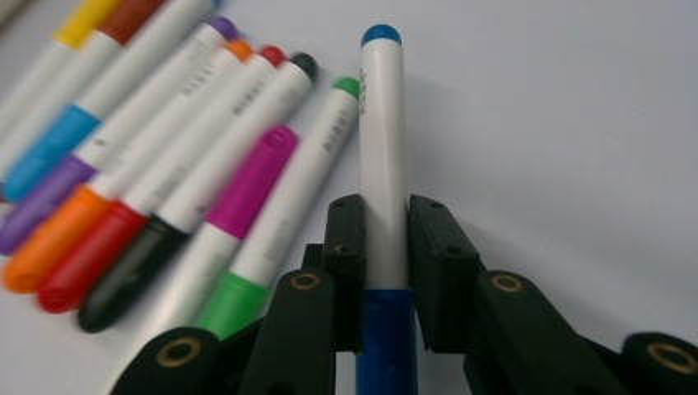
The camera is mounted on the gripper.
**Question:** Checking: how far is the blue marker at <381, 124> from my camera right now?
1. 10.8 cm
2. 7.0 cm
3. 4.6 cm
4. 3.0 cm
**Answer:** 1

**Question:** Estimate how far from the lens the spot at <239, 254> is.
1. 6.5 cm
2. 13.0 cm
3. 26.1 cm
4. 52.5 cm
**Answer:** 2

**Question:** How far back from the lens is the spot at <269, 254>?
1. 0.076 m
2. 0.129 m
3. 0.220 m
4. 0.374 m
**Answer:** 2

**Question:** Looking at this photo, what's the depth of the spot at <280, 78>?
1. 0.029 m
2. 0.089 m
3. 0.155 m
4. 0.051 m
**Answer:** 3

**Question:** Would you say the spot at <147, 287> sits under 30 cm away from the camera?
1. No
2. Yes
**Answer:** 2

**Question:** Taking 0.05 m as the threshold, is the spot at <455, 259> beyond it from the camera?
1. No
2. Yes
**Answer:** 2

